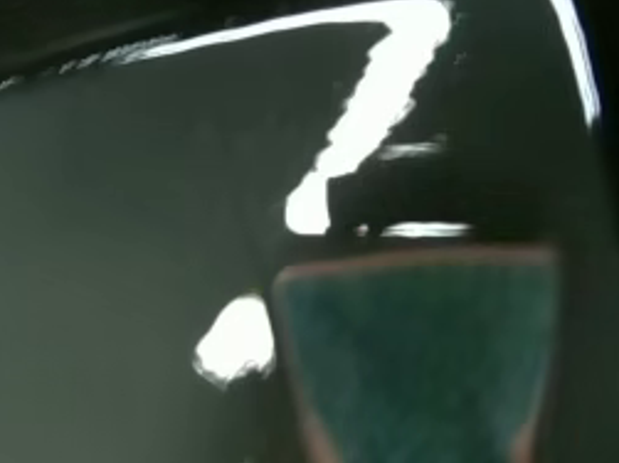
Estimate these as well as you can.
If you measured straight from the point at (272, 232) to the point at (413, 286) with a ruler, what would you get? roughly 34 mm
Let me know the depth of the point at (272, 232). 180 mm.
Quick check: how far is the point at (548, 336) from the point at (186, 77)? I get 97 mm.
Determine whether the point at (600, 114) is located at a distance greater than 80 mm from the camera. yep
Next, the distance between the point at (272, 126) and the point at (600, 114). Close to 70 mm.
